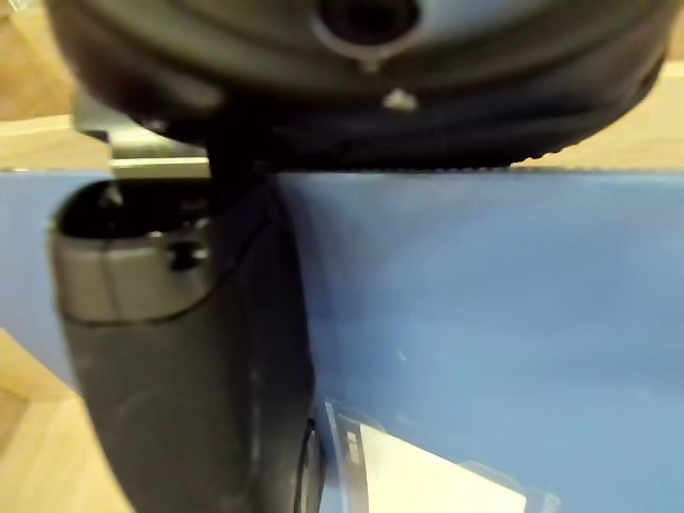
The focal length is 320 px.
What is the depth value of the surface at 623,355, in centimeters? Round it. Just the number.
8
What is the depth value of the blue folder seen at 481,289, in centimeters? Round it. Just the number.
7
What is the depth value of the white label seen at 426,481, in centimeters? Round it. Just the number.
10
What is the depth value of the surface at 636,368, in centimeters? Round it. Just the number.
8
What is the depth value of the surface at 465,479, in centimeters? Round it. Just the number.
10
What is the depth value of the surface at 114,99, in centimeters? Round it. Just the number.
5
